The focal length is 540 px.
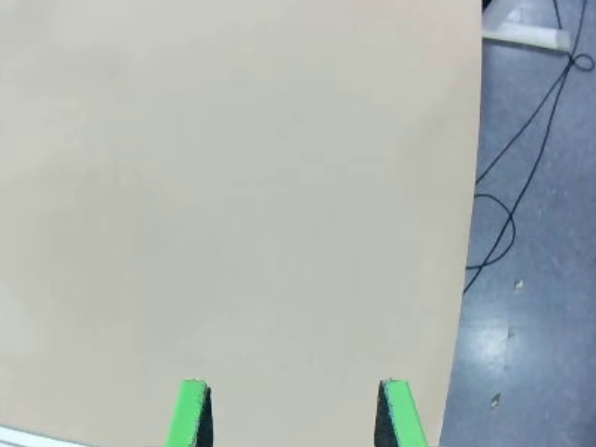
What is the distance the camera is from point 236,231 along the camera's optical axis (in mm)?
561

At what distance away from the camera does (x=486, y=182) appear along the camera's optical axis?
141.3 cm

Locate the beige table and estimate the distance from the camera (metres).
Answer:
(143, 170), 0.568 metres

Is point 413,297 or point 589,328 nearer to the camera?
point 413,297

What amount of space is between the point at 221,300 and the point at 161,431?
6.81 inches

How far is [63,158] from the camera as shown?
1.885 feet

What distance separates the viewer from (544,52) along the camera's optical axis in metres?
1.388

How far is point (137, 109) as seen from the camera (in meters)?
0.567

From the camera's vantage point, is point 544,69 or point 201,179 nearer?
point 201,179

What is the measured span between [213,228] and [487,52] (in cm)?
115.2

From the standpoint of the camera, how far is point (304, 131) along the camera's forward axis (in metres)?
0.555

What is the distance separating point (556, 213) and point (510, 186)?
157 mm

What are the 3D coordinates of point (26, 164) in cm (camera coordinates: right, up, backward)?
(-31.7, 7.4, -57.9)

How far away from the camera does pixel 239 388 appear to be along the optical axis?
1.851 feet

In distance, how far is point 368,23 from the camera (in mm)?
548

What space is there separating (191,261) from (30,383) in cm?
26.2

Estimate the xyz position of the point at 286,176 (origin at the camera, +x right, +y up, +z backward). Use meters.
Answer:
(-0.011, 0.049, -0.556)
